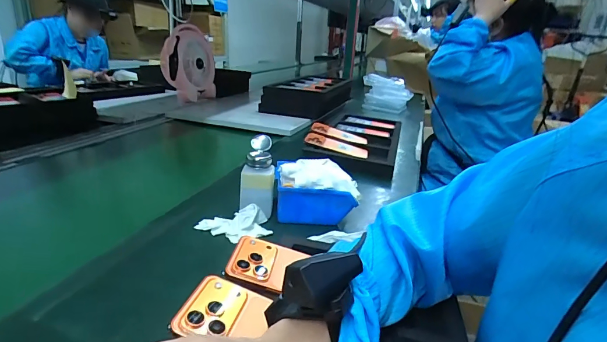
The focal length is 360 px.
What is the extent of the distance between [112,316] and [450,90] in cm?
88.1

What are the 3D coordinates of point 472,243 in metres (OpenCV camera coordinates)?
(0.147, 0.063, 0.308)

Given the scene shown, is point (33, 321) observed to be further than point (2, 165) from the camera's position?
No

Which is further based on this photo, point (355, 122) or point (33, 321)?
point (355, 122)

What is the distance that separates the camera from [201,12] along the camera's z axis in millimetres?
2583

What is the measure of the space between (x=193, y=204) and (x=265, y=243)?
21.8cm

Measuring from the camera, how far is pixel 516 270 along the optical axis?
0.261 meters

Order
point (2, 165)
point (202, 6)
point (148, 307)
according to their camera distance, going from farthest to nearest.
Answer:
point (202, 6) → point (2, 165) → point (148, 307)

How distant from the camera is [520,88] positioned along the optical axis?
0.890 meters

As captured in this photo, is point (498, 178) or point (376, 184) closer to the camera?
point (498, 178)

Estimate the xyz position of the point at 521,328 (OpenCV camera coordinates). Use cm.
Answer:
(15.3, 11.1, 25.0)

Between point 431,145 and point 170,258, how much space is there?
885 millimetres

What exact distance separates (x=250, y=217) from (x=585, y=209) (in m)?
0.411

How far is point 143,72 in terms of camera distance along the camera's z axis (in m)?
1.543

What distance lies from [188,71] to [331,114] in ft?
1.848

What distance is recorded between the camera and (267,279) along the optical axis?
379 mm

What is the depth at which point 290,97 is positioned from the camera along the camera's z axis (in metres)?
1.176

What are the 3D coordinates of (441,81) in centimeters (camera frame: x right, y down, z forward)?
(35.2, -22.8, 90.7)

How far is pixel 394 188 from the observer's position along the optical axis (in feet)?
2.641

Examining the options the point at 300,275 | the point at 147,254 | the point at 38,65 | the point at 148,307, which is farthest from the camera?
the point at 38,65

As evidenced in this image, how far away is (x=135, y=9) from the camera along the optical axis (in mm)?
2495

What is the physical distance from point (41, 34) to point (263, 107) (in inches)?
38.35

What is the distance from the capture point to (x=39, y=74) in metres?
1.399
